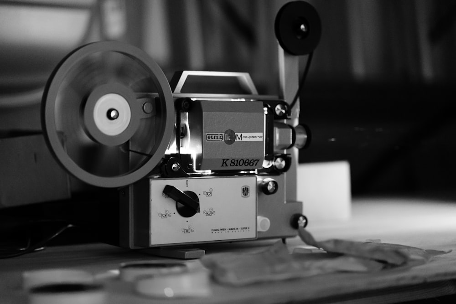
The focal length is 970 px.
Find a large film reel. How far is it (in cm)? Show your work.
Pixel: (108, 114)
Edge pixels: (103, 41), (112, 186)
Size in the image = √((112 − 103)² + (186 − 41)²) = 145 px
Real size ≈ 17.2 cm
Depth = focal length × real size / size in the image = 970 × 17.2 / 145 = 115.1 cm
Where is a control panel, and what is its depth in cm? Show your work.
Pixel: (202, 209)
Edge pixels: (150, 213), (256, 205)
Size in the image = √((256 − 150)² + (213 − 205)²) = 106 px
Real size ≈ 13.3 cm
Depth = focal length × real size / size in the image = 970 × 13.3 / 106 = 121.7 cm
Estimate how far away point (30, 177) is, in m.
1.348
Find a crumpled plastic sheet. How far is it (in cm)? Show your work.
Pixel: (312, 262)
Edge pixels: (206, 267), (449, 251)
Size in the image = √((449 − 206)² + (267 − 251)²) = 244 px
Real size ≈ 27.6 cm
Depth = focal length × real size / size in the image = 970 × 27.6 / 244 = 109.7 cm
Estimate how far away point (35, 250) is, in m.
1.300
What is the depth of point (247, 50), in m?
1.581
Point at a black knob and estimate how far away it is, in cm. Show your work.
Pixel: (183, 201)
Edge pixels: (164, 186), (197, 212)
Size in the image = √((197 − 164)² + (212 − 186)²) = 42 px
Real size ≈ 5.2 cm
Depth = focal length × real size / size in the image = 970 × 5.2 / 42 = 120.1 cm
